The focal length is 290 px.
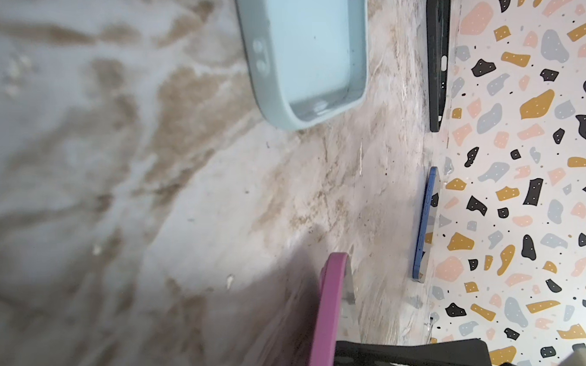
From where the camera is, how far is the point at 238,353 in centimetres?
8.8

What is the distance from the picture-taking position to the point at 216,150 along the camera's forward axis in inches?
3.17

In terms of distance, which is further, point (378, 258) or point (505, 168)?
point (505, 168)

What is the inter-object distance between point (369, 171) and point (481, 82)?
1.866 feet

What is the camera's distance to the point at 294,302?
115 millimetres

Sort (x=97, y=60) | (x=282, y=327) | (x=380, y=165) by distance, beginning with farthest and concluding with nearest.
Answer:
(x=380, y=165) → (x=282, y=327) → (x=97, y=60)

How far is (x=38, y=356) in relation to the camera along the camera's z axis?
49 mm

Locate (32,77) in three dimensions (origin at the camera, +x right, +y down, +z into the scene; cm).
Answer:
(-3.9, -1.4, 5.1)

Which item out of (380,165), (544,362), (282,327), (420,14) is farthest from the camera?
(544,362)

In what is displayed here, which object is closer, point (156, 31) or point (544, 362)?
point (156, 31)

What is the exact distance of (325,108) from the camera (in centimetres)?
12.5

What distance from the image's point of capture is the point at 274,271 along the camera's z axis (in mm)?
102

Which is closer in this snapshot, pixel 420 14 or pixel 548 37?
pixel 420 14

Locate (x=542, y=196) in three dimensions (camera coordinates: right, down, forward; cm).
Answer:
(50.2, 2.6, 53.8)

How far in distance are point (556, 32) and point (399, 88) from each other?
1.782 ft

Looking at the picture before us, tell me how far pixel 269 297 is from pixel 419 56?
0.272 meters

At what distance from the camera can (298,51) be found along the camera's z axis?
0.110m

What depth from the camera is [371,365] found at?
165mm

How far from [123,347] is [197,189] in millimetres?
36

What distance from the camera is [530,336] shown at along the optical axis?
1.767ft

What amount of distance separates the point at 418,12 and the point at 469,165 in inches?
17.41

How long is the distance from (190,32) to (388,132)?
0.554 ft

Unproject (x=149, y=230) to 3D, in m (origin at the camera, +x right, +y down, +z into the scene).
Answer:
(-0.031, 0.010, 0.065)
